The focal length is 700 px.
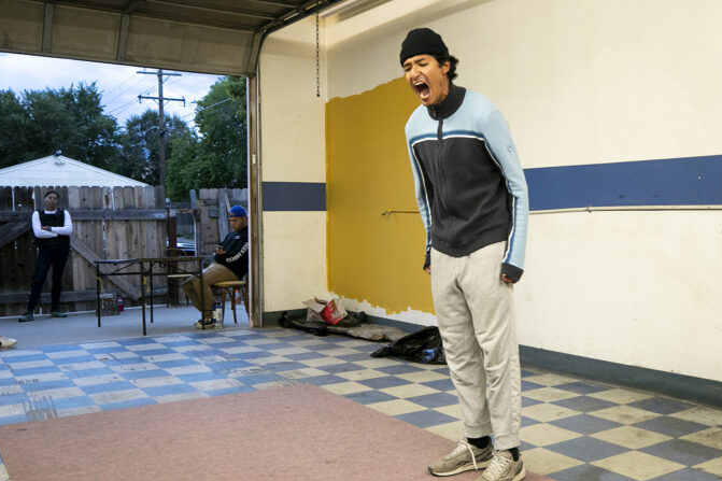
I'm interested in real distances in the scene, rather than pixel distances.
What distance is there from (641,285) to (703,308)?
18.0 inches

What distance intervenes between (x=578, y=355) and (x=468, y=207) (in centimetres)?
280

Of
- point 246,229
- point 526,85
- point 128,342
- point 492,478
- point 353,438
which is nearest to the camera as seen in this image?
point 492,478

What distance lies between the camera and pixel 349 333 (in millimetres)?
7191

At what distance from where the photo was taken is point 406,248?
7.08m

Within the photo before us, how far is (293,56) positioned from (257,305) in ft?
9.48

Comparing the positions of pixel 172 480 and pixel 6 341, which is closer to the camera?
pixel 172 480

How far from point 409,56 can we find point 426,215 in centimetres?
75

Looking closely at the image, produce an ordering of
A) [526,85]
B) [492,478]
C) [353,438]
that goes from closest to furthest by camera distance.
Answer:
[492,478], [353,438], [526,85]

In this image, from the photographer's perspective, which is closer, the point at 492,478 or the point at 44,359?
the point at 492,478

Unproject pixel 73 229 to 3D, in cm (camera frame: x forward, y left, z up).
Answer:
(1013, 422, 16)

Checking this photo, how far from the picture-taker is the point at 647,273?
481 cm

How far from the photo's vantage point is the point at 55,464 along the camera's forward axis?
334 cm

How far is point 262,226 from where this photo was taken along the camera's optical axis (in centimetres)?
788

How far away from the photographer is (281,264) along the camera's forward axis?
8.02 meters

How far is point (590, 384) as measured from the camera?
507 cm

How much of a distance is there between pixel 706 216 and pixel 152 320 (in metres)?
6.03

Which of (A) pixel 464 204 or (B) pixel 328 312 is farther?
(B) pixel 328 312

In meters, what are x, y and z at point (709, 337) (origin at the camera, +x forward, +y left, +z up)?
(4.44, -2.17, -0.60)

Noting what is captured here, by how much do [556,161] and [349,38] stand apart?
3360mm

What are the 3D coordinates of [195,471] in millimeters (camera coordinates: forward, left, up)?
(3253, 779, -1087)

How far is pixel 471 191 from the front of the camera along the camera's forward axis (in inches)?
118

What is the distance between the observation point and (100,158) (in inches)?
1691
